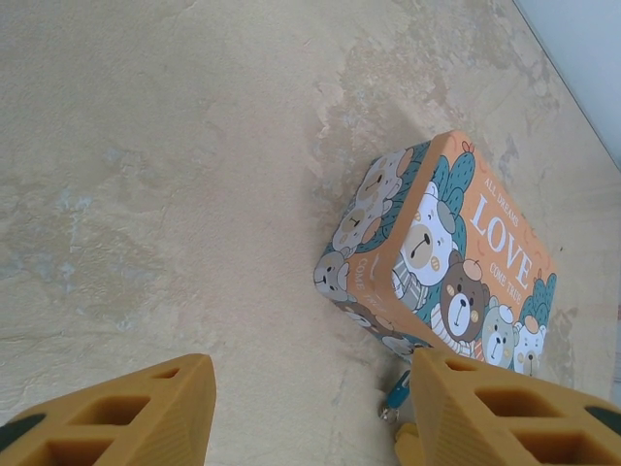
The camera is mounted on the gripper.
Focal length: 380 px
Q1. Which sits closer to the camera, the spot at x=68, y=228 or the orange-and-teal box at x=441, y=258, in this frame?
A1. The spot at x=68, y=228.

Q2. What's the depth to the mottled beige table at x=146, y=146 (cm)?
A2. Approx. 20.2 cm.

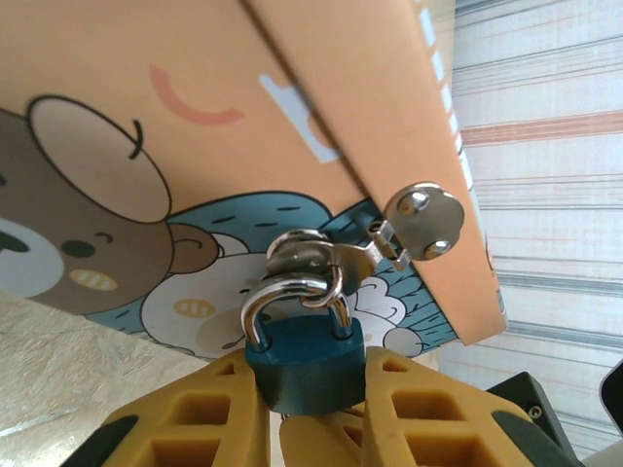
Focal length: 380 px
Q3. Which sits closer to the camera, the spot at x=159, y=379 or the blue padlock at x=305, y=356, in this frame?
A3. The blue padlock at x=305, y=356.

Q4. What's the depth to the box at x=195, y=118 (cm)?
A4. Approx. 5.0 cm.

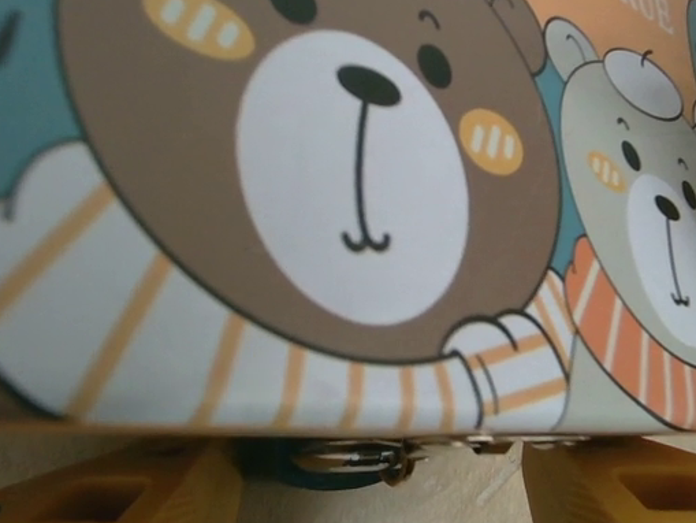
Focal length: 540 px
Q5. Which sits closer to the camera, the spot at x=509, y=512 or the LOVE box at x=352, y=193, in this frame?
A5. The LOVE box at x=352, y=193.

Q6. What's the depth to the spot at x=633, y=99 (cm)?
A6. Approx. 7.6 cm.

